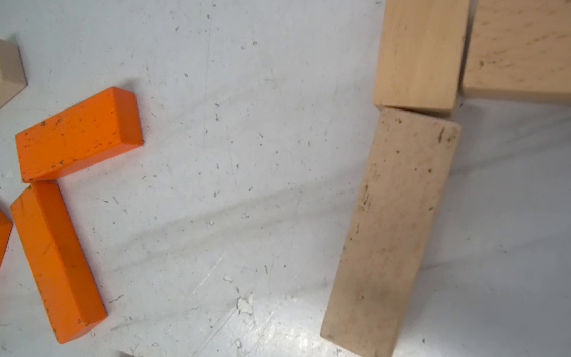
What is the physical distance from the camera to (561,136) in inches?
4.34

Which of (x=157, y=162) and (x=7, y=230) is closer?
(x=157, y=162)

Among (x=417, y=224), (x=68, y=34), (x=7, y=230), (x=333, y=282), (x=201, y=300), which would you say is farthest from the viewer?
(x=7, y=230)

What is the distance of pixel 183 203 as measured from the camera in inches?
7.38

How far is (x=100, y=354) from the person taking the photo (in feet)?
0.708

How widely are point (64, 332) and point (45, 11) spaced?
0.186 metres

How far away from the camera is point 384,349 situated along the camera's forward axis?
122mm

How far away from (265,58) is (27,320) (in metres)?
0.237

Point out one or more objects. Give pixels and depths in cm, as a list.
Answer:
- pale wooden bar (391,237): 12.2 cm

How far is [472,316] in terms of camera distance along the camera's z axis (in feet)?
0.395

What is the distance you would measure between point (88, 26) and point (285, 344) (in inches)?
8.06

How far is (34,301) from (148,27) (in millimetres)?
188

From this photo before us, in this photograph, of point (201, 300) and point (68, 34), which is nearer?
point (201, 300)

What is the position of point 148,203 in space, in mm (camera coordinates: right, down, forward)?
(-74, 14, 199)

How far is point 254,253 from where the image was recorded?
0.546 feet

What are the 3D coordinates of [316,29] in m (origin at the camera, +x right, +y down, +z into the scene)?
(0.015, -0.060, 0.155)

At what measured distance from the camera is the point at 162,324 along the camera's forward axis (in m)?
0.193

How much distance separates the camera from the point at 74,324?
0.668 feet
